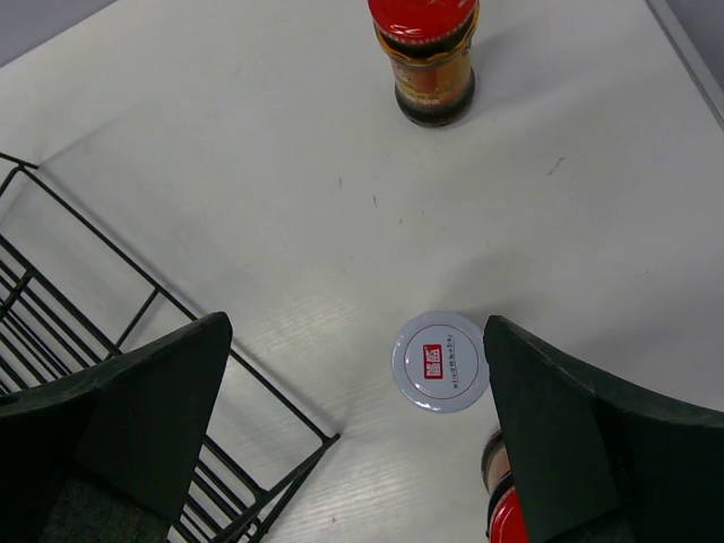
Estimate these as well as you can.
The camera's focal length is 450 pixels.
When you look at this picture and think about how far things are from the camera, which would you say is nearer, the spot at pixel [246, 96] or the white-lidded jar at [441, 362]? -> white-lidded jar at [441, 362]
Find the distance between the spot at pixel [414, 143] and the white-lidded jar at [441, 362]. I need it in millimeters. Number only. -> 204
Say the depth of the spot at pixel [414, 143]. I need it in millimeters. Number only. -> 387
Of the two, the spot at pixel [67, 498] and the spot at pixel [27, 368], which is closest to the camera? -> spot at pixel [67, 498]
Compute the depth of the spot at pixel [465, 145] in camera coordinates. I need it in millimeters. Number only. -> 377
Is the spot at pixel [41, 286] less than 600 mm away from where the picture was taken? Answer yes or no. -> Yes
